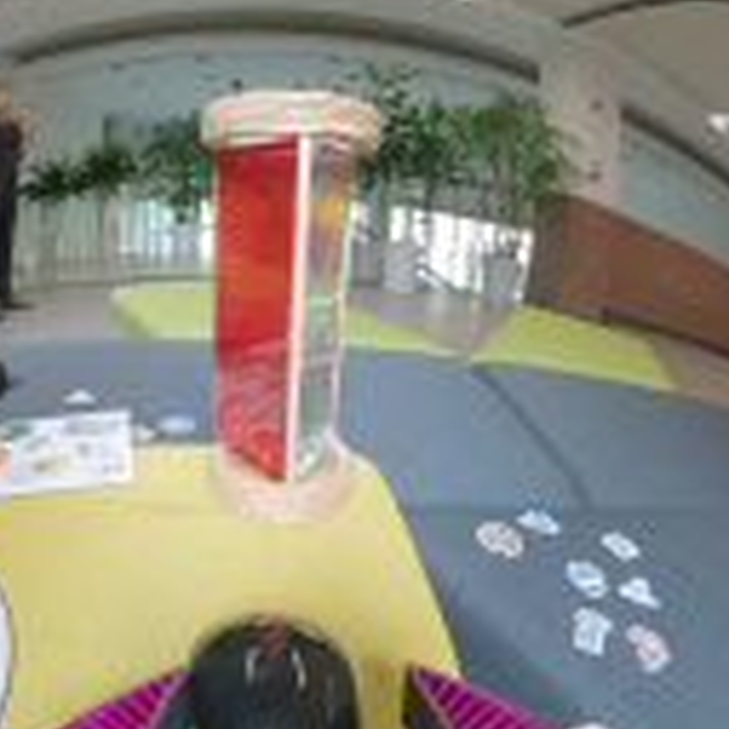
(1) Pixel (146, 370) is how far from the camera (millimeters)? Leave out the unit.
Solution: 713
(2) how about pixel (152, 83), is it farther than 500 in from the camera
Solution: nope
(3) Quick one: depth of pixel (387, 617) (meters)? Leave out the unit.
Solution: 0.245
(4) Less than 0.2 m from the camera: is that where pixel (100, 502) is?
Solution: nope
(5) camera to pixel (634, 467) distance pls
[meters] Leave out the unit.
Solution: 0.594
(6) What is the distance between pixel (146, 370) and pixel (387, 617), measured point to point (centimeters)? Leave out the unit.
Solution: 59.5
